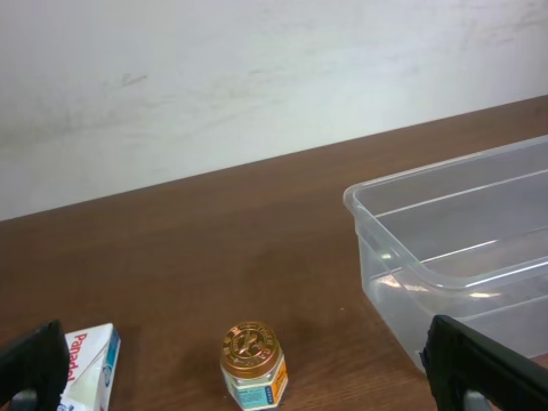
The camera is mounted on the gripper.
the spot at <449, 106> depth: 0.683 meters
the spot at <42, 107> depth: 0.521 meters
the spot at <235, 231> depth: 0.456 meters
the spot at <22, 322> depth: 0.361 meters
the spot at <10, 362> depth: 0.070 meters
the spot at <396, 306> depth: 0.289 meters
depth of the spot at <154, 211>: 0.530 meters
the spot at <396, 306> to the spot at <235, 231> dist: 0.223 meters
